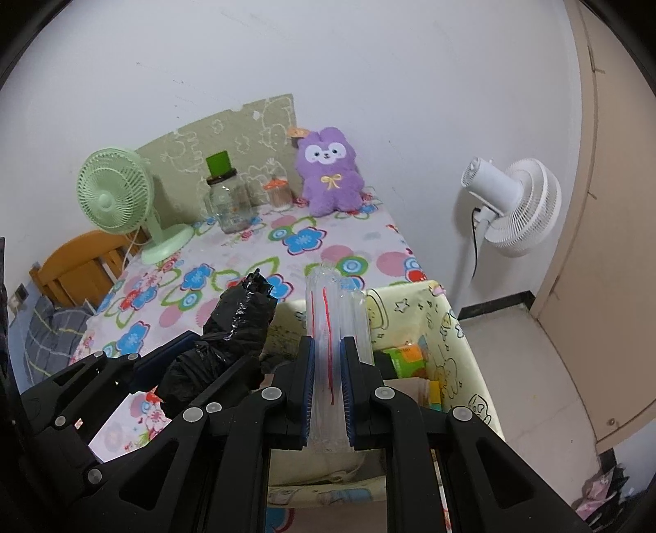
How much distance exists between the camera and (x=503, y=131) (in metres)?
0.525

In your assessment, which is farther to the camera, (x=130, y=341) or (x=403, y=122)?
(x=403, y=122)

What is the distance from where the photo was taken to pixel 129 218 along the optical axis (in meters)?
0.416

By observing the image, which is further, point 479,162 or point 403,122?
point 403,122

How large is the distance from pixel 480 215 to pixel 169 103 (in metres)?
0.857

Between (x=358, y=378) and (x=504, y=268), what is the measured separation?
1115 mm

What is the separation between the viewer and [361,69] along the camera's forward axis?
441 millimetres

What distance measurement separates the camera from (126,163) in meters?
0.344

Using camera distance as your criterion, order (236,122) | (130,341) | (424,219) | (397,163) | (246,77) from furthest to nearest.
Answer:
1. (424,219)
2. (397,163)
3. (236,122)
4. (246,77)
5. (130,341)

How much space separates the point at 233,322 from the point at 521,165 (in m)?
0.747

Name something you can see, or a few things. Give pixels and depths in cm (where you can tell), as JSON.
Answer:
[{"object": "wooden chair", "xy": [78, 267]}, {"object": "white fan", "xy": [512, 204], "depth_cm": 48.1}]

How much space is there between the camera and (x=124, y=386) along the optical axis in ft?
0.297

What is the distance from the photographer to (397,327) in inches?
8.75

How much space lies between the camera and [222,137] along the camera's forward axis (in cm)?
52.7

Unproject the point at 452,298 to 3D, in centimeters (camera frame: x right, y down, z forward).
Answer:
(52.1, 7.1, 95.3)

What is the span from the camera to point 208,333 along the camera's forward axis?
13.5cm

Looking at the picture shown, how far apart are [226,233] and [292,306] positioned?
0.424 m

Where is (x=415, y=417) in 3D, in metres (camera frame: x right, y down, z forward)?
(0.027, 0.042, 0.066)
